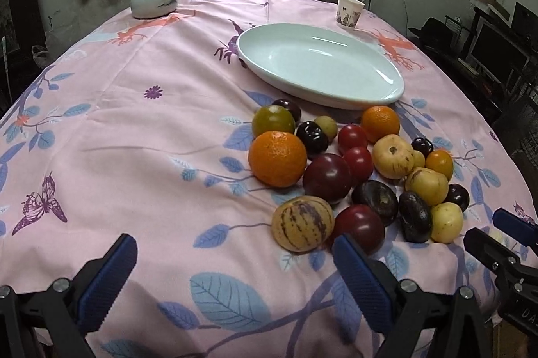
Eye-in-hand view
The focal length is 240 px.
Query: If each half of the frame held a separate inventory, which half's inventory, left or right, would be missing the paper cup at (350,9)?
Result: left
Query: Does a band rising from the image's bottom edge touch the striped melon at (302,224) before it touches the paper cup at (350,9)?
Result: yes
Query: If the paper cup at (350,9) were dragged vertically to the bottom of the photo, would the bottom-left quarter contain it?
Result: no
